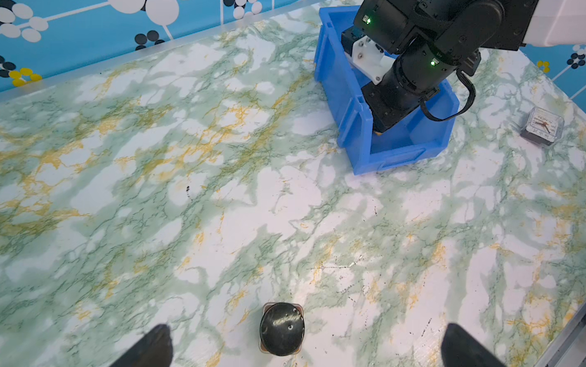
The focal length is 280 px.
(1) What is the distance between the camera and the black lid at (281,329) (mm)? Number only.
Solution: 264
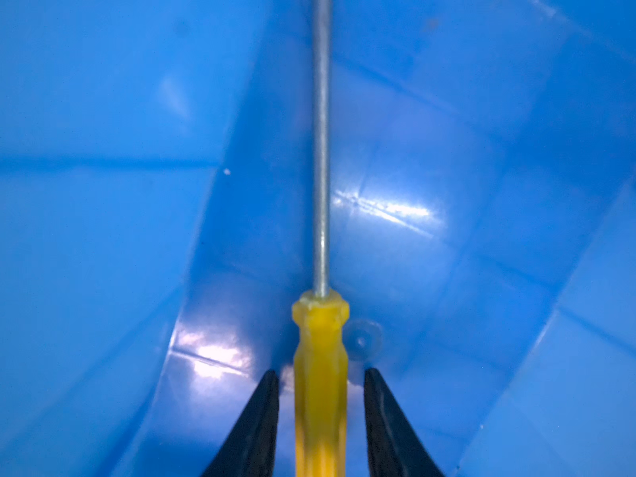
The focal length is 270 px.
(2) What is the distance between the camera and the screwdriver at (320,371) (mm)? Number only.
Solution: 79
